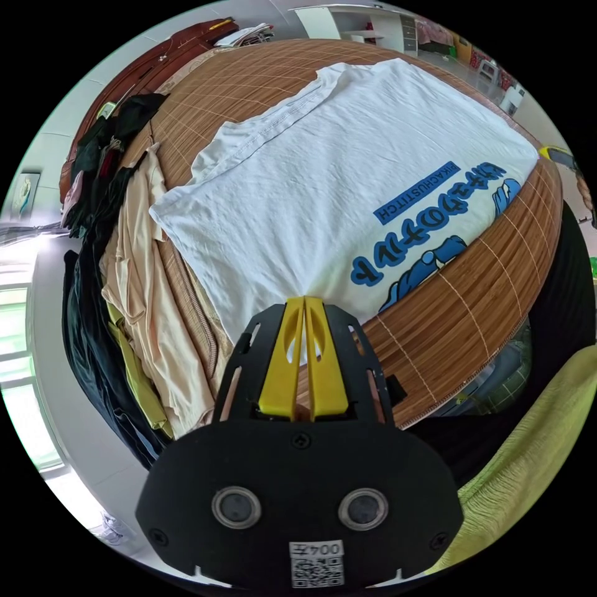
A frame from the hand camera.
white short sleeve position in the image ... column 323, row 188
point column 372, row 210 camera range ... 164 mm.
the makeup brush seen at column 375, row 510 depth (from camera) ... Can't see any makeup brush.
